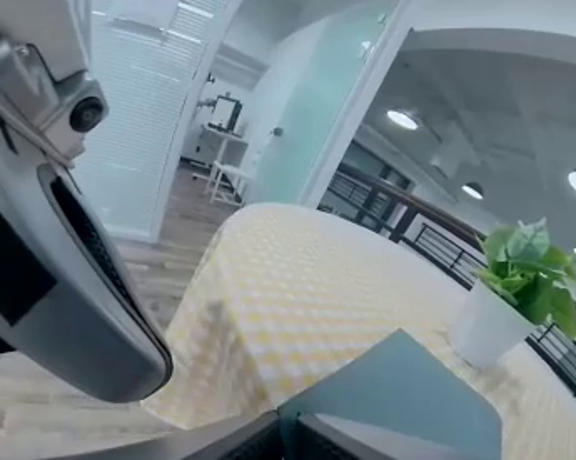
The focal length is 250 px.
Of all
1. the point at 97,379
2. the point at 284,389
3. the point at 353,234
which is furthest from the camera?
the point at 353,234

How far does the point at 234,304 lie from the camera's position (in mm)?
193

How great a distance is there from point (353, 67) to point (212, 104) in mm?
2599

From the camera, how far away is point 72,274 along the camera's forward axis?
0.178 feet

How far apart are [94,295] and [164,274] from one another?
1.53m

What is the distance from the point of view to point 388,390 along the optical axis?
14.3 centimetres

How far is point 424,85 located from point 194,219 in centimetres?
406.8

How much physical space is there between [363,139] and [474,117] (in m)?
1.95

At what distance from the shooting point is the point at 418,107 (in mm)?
4050

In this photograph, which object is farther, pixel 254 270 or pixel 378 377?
pixel 254 270

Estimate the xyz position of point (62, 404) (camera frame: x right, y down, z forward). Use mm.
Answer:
(-773, 535, 538)

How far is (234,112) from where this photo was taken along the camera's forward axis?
3594mm

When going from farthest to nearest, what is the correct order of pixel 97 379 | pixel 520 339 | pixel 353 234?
pixel 353 234
pixel 520 339
pixel 97 379

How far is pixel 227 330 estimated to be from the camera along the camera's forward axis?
17.9 centimetres

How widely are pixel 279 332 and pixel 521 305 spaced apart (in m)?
0.30

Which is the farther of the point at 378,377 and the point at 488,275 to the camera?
the point at 488,275

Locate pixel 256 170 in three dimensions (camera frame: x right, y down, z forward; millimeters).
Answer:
(-348, -662, 2837)

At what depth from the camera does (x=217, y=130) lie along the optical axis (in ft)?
11.48

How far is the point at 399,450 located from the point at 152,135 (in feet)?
5.66

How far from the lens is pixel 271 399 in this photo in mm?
124

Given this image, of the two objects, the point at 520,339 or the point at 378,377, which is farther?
the point at 520,339

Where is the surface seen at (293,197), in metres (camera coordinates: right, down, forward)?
(0.039, -0.261, 2.047)

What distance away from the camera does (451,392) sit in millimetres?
162
